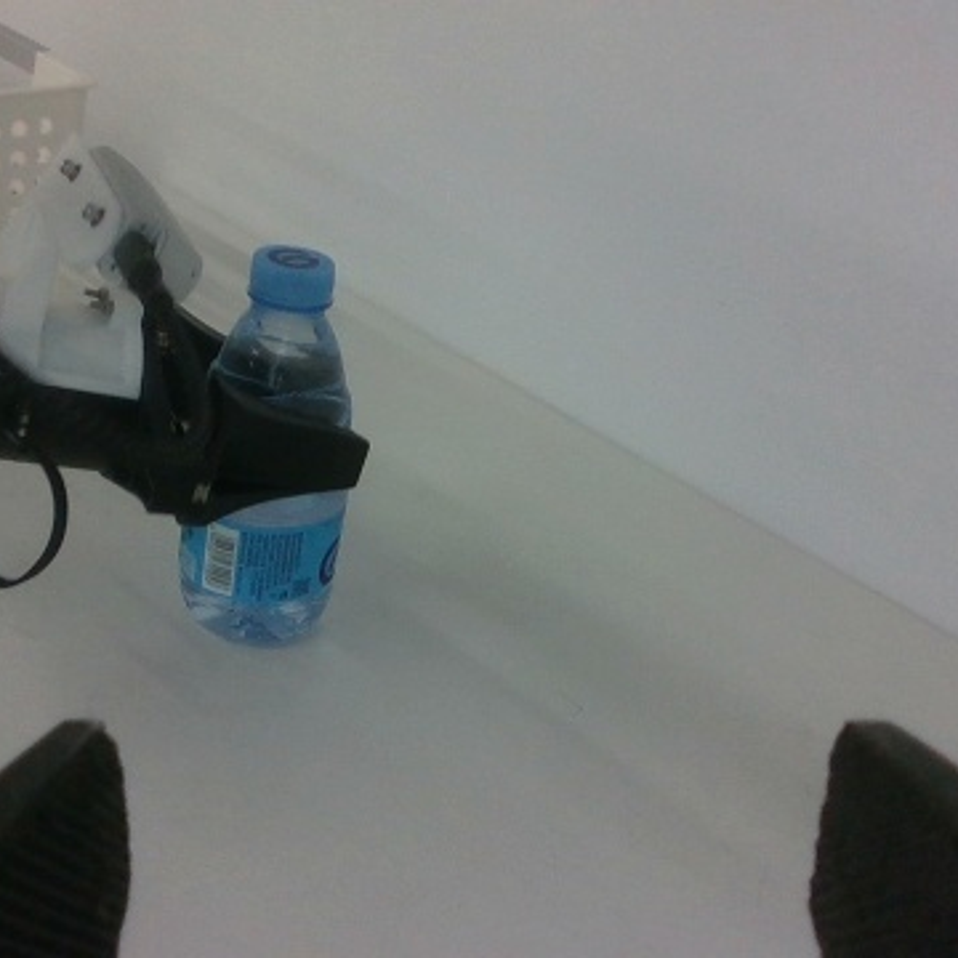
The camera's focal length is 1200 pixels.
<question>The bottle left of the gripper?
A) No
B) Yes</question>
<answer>B</answer>
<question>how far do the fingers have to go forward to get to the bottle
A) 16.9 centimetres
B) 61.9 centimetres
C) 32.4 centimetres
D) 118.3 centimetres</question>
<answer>C</answer>
